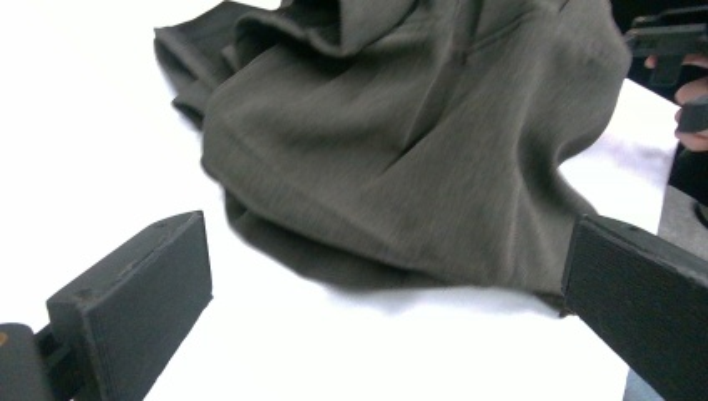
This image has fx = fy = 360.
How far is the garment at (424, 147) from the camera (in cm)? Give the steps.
Real size ≈ 20.7 cm
Opposite edges: (204, 147), (585, 147)
Apparent size = 585 − 204 = 381 px
Depth = focal length × real size / apparent size = 360 × 20.7 / 381 = 19.6 cm
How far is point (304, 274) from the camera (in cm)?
22.6
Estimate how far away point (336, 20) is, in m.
0.19
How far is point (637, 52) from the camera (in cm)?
29.5
